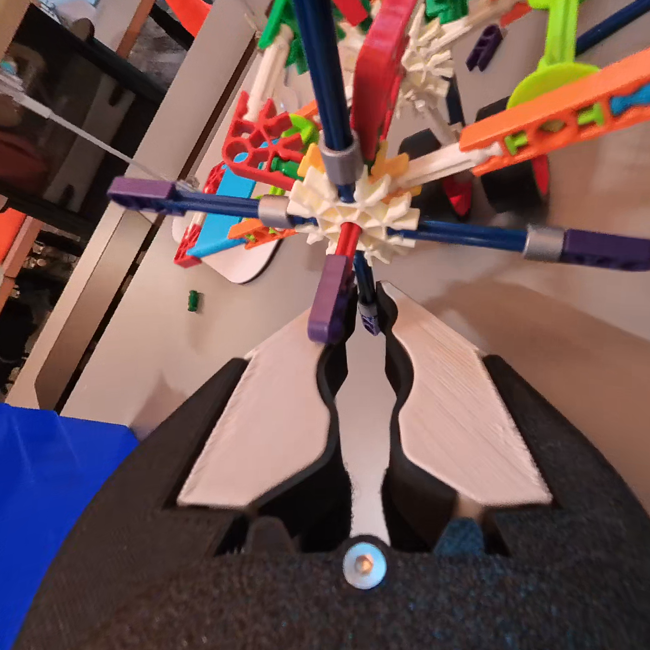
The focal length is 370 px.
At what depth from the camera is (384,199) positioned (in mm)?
98

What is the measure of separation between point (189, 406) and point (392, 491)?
0.048 m

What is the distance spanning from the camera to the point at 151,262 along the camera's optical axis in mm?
398

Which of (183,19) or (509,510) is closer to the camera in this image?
(509,510)

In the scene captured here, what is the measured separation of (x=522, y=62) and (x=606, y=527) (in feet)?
0.708

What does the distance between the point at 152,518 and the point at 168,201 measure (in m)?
0.094

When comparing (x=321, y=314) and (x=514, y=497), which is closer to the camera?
(x=514, y=497)

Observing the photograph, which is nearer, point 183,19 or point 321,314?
point 321,314

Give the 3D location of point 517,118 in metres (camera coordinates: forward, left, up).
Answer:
(0.075, -0.042, 0.044)

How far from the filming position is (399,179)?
95 millimetres

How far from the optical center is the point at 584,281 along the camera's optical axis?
5.30 inches

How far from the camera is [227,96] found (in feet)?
1.293

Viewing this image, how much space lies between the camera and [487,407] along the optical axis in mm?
76

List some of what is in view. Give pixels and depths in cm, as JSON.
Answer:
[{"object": "toy plane", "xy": [352, 212], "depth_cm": 9.6}]

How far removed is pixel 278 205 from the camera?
0.109m

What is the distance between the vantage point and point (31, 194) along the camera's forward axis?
45.80 inches

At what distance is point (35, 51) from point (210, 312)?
1.179 meters

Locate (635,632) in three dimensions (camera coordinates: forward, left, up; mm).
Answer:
(43, -40, -39)
